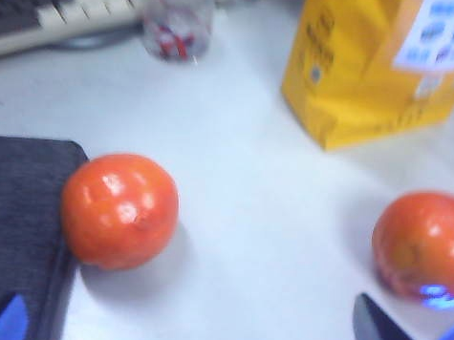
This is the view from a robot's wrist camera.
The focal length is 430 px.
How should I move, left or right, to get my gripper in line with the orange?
Right.
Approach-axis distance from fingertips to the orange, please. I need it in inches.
About 5.2 in.
